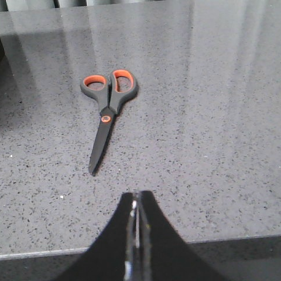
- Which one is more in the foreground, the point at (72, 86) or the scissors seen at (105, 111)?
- the scissors seen at (105, 111)
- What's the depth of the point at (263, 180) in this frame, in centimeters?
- That's 26.7 cm.
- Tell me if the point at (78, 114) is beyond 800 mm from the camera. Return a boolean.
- False
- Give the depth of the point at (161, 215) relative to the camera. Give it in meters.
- It's roughly 0.092 m from the lens.
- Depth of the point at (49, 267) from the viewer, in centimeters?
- Maybe 22.9 cm.
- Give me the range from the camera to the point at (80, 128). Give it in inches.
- That's 13.2 in.
